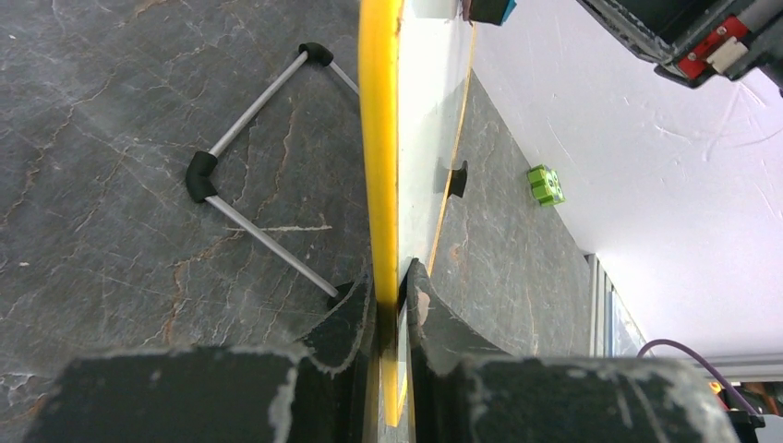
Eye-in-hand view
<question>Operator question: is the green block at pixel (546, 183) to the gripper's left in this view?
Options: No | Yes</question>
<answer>No</answer>
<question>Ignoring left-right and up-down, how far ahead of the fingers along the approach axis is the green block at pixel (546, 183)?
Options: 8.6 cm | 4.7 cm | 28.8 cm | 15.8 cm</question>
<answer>28.8 cm</answer>
